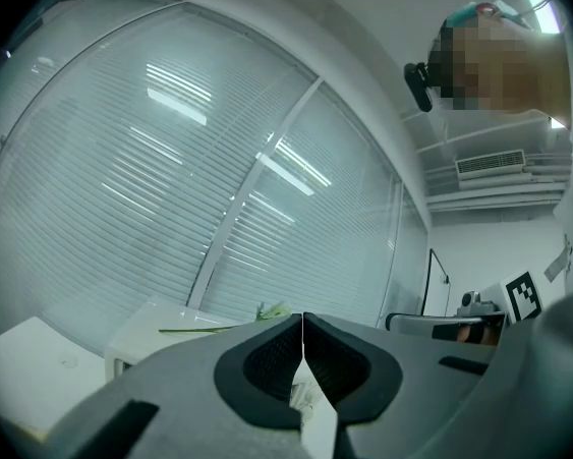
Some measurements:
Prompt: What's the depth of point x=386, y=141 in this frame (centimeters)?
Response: 106.3

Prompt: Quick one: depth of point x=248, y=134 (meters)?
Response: 0.514

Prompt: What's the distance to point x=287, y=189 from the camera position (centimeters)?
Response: 59.0

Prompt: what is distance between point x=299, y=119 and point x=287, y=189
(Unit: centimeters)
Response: 38.1

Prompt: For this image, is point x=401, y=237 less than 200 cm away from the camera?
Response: Yes.

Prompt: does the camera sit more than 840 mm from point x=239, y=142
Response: No.

